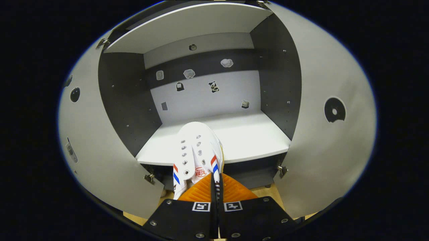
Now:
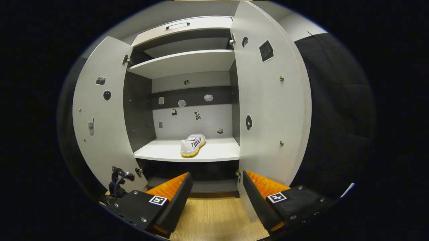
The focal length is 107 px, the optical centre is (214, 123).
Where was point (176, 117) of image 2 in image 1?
[184, 93]
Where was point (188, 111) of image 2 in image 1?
[199, 83]
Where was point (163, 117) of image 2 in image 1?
[166, 96]
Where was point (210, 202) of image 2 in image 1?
hidden
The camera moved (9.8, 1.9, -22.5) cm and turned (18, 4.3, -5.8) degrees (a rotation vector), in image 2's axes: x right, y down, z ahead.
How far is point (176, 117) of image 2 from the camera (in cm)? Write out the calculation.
Same point in image 1: (184, 93)
Lens distortion: too large to triangulate
Estimated depth: about 63.2 cm
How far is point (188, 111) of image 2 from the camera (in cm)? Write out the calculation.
Same point in image 1: (199, 83)
Lens distortion: too large to triangulate
Estimated depth: about 62.8 cm
